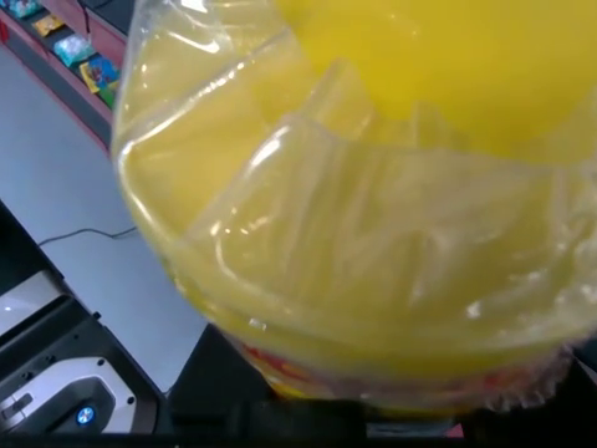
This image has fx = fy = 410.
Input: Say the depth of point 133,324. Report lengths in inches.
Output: 52.9
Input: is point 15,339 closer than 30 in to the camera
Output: yes
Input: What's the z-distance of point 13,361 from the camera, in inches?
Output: 18.0
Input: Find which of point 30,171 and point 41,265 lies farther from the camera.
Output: point 30,171
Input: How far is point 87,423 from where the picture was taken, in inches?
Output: 16.8
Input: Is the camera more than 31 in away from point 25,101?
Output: yes
